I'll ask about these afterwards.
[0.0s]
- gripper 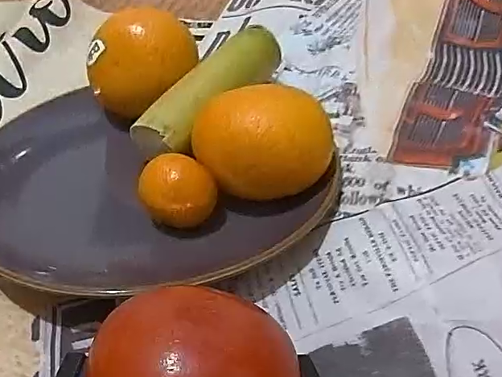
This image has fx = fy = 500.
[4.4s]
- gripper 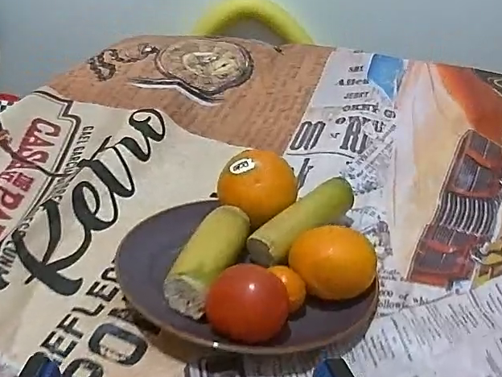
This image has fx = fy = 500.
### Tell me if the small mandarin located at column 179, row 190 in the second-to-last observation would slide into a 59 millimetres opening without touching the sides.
Yes

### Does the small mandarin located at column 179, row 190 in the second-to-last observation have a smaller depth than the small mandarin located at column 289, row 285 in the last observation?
Yes

